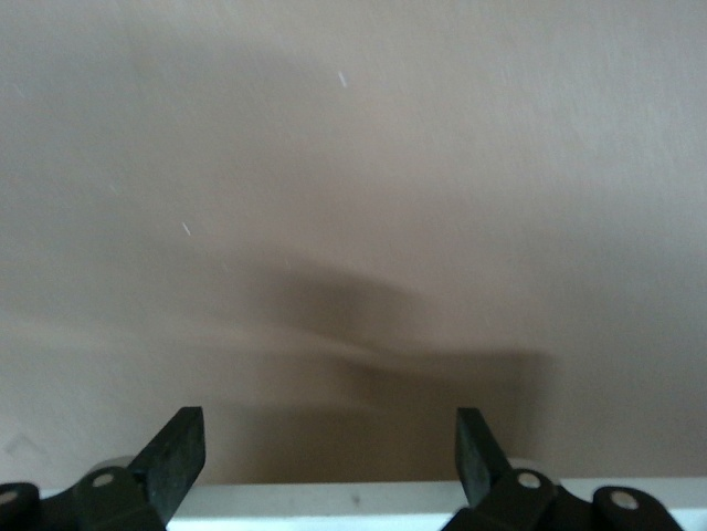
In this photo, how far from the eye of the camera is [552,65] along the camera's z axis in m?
0.162

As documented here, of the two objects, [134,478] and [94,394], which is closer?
[134,478]

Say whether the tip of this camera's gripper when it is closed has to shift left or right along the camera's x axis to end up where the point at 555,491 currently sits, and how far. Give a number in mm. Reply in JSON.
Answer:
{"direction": "right", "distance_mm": 58}

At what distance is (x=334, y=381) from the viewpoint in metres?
0.221

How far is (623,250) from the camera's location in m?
0.188

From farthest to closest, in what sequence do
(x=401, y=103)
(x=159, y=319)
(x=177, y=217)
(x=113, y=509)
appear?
1. (x=159, y=319)
2. (x=177, y=217)
3. (x=401, y=103)
4. (x=113, y=509)

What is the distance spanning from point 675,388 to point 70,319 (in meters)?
0.307

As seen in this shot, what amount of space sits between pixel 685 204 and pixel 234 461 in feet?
0.850

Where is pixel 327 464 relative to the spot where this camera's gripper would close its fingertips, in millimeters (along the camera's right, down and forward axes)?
(-6, 48, 78)

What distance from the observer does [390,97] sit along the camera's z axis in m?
0.168

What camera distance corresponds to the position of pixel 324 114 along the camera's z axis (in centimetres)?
17.2

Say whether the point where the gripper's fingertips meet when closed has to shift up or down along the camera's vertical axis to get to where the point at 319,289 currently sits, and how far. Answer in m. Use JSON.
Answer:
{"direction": "up", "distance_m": 0.053}

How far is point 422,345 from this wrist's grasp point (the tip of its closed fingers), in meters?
0.068

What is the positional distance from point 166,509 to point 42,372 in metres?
0.156

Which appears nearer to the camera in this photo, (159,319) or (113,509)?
(113,509)

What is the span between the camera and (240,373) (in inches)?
8.73

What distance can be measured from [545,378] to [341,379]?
0.338ft

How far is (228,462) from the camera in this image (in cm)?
24.6

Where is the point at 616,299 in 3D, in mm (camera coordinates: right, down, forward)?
(121, 13, 197)

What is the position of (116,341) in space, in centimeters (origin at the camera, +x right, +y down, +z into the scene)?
(-12.3, 3.6, 21.8)

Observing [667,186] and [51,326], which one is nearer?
[667,186]

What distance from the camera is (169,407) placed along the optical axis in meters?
0.232

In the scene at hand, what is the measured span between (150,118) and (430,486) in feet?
0.580

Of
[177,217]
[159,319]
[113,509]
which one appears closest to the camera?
[113,509]

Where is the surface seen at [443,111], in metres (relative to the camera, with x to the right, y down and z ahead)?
(0.034, -0.063, 0.169)

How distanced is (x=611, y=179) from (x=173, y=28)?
18.5 cm

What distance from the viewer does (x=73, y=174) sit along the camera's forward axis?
0.610 ft
